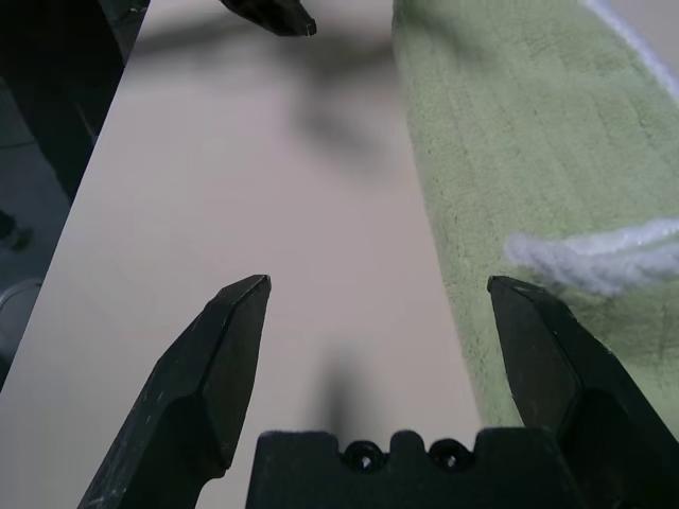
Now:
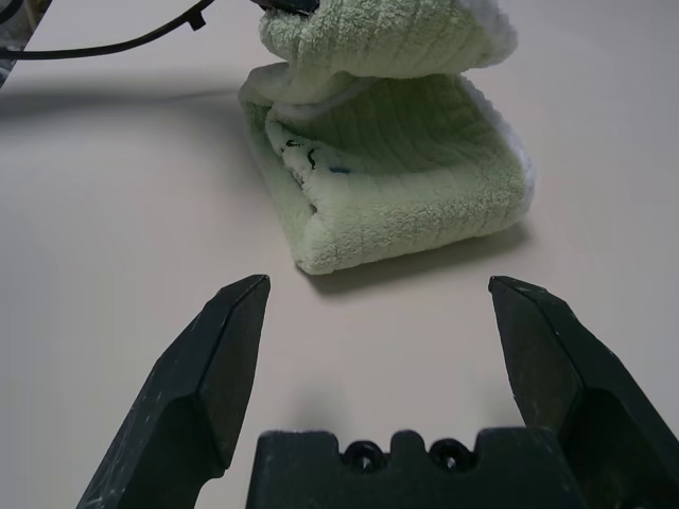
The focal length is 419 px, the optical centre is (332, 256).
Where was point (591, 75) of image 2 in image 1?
out of view
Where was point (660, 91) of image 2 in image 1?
out of view
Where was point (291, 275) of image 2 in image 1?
hidden
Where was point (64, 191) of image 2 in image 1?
[163, 279]
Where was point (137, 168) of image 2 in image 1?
[243, 240]
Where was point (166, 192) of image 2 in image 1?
[275, 286]
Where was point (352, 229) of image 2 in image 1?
hidden
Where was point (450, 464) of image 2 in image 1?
on the gripper
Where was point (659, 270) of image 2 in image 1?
out of view
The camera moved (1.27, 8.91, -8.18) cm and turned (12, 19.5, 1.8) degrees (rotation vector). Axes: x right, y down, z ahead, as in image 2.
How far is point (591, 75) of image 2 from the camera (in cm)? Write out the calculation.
In image 1: out of view, so can't triangulate
Depth ~ 40.5 cm
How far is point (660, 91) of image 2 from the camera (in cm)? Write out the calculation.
In image 1: out of view, so can't triangulate
Depth ~ 39.1 cm
